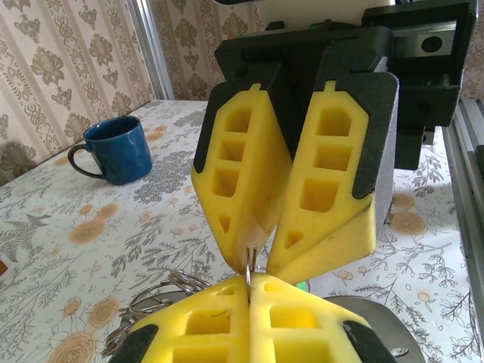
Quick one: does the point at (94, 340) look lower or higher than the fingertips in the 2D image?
Lower

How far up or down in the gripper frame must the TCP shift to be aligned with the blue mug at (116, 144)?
6.6 centimetres down

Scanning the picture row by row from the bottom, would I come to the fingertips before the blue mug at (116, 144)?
Yes

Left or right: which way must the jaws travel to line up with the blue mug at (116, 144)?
Left

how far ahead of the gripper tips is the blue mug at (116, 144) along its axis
34.3 centimetres

